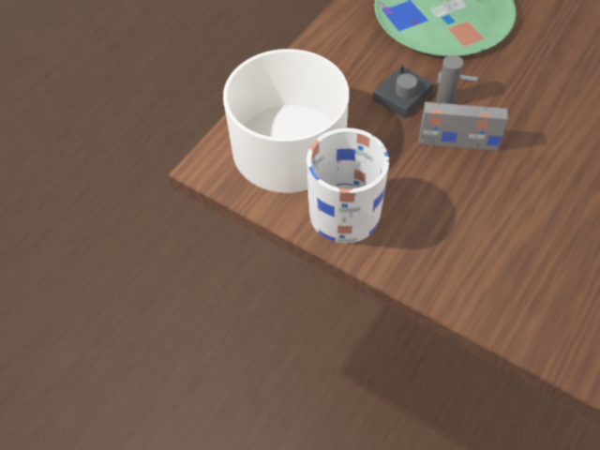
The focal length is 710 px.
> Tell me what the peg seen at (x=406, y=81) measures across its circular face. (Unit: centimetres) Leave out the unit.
2.7
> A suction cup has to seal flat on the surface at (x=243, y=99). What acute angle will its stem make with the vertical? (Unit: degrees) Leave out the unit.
90
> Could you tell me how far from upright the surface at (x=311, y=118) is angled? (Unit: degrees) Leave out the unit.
90
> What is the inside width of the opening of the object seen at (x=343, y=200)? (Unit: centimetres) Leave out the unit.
8.2
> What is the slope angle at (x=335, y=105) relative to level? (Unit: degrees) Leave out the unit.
90
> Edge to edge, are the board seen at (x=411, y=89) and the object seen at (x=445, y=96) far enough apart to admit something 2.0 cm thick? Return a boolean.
false
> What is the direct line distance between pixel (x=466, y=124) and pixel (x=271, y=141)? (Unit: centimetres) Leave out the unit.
25.3
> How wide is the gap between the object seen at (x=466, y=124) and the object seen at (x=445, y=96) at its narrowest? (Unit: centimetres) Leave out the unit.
5.0
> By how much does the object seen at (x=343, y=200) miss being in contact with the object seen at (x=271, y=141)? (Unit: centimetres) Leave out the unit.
0.8
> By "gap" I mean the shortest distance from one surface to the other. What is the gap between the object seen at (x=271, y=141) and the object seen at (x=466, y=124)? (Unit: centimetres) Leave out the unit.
9.6
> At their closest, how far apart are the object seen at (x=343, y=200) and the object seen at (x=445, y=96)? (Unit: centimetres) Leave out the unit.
17.5
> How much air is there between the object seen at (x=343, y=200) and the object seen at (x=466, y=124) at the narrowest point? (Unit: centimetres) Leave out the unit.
10.3
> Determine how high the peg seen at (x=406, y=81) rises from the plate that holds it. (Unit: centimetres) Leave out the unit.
1.8
